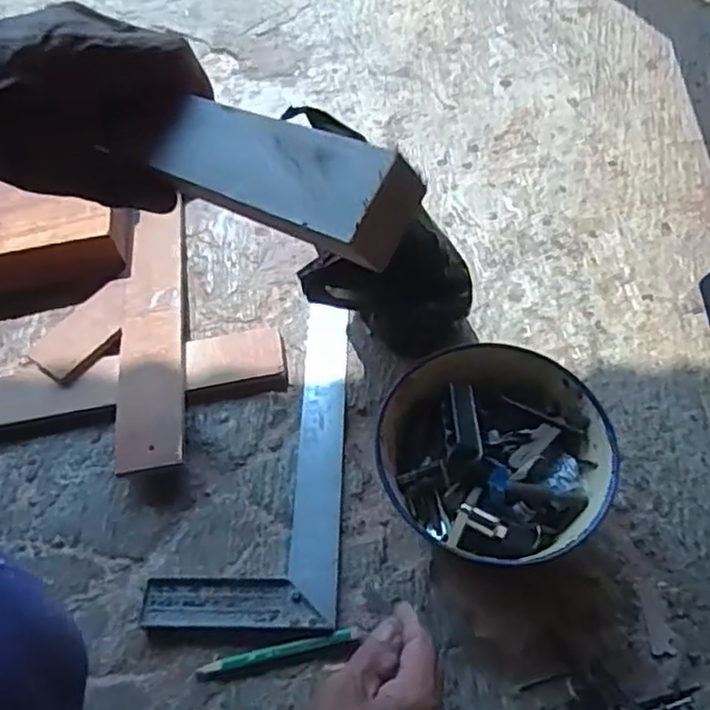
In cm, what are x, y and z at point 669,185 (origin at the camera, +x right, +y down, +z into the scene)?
(36.9, -19.8, 79.7)

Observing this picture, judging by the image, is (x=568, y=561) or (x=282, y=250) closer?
(x=568, y=561)

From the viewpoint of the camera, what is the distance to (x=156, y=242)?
78.5cm

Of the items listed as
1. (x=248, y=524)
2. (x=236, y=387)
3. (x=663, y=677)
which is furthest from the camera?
(x=236, y=387)

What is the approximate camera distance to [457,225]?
0.791 m

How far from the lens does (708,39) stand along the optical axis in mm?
958

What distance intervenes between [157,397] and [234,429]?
8.0 centimetres

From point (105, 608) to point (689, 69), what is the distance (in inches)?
37.85

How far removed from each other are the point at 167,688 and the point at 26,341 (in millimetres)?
397

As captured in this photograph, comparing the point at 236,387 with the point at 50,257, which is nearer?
the point at 236,387

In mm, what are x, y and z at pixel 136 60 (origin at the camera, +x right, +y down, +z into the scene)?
(-98, -132, 306)

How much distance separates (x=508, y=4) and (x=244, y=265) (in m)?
0.632

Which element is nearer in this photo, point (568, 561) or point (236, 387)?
point (568, 561)

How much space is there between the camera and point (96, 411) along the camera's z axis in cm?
66.6

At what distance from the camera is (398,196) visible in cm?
25.2

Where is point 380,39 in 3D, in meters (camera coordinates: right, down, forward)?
(0.038, -0.475, 1.024)

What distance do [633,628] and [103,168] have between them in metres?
0.498

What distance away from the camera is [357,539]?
585mm

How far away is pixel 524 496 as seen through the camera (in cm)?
53.5

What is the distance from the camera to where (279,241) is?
2.609 ft

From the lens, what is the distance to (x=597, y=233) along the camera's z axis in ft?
2.519

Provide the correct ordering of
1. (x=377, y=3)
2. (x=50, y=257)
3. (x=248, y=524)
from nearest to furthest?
(x=248, y=524), (x=50, y=257), (x=377, y=3)

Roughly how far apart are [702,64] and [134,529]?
924mm
